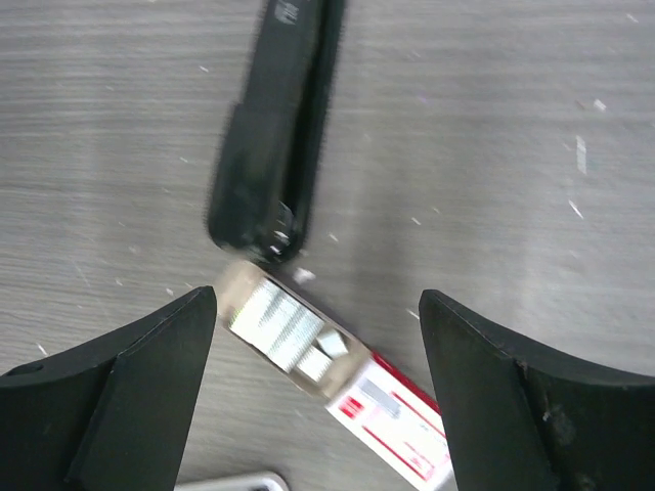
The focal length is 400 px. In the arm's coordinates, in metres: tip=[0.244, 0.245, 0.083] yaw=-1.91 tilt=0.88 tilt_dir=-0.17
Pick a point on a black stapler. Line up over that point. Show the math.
Black stapler: pixel (267, 163)
Where the gripper would land: (344, 281)
Offset right in the image ≈ -0.023 m
Offset up in the image ≈ 0.053 m
Image right, in the arm's axes = (cos(yaw), sin(yaw)) = (cos(-1.91), sin(-1.91)) = (-0.333, -0.943)
Image up, in the arm's axes = (-sin(yaw), cos(yaw)) = (0.943, -0.333)
Move = offset right × image right + offset up × image up = -0.023 × (-0.333, -0.943) + 0.053 × (0.943, -0.333) = (0.058, 0.004) m
New position = tip + move = (0.244, 0.245) + (0.058, 0.004) = (0.302, 0.249) m
Distance to move = √(0.058² + 0.004²) = 0.058 m
Lined up before moving (within 0.02 m)? 0.058 ≥ 0.02, so no
